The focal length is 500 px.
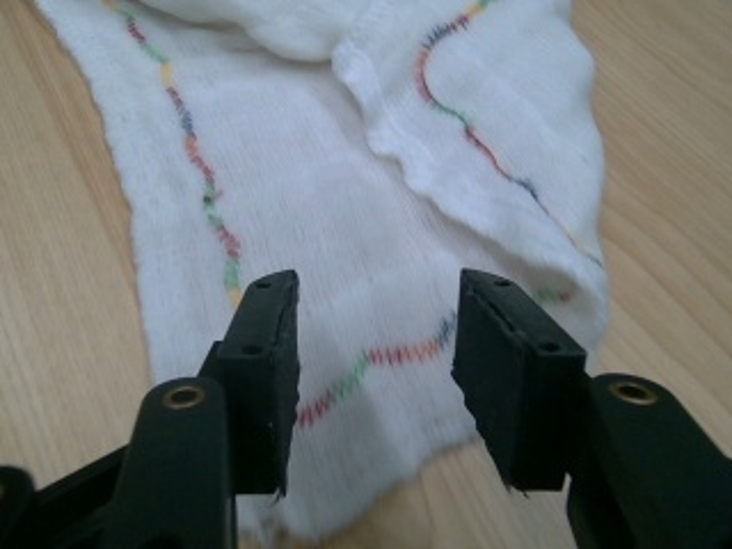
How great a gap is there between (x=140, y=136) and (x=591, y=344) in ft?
0.546

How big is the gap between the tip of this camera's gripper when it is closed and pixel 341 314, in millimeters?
39

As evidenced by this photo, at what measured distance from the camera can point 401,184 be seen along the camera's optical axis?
17.7 cm

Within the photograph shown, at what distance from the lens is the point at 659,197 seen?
196 mm

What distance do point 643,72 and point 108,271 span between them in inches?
9.50

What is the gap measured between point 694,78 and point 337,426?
230 millimetres

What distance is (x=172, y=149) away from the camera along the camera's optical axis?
0.171 meters

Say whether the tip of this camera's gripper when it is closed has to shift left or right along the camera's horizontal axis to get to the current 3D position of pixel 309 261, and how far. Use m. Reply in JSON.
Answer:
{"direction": "left", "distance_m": 0.020}

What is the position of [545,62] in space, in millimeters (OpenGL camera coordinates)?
(70, 83, -197)

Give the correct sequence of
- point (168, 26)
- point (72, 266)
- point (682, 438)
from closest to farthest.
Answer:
1. point (682, 438)
2. point (72, 266)
3. point (168, 26)

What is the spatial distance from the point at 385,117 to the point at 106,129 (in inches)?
3.95

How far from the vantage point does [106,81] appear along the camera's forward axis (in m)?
0.182

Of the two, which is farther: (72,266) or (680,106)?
(680,106)

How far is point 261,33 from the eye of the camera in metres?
0.189

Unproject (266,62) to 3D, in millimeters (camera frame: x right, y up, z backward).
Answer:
(-40, 85, -198)

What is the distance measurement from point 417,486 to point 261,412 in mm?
75

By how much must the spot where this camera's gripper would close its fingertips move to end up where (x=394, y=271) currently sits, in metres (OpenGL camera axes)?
(0.007, 0.008, -0.047)

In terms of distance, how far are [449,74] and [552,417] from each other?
148 mm

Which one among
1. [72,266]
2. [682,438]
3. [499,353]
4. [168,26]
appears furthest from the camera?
[168,26]

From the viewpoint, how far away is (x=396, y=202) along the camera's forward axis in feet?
0.569

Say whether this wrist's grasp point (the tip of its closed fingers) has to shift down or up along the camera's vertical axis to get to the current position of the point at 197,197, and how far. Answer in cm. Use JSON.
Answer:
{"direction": "up", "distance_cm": 3.2}

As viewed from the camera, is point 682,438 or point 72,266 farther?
point 72,266

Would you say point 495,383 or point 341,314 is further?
point 341,314

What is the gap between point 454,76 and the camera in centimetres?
18.7

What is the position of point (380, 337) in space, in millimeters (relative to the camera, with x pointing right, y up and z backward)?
(4, -19, -150)

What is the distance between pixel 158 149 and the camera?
0.170 m

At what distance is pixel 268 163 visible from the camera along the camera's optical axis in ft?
0.571
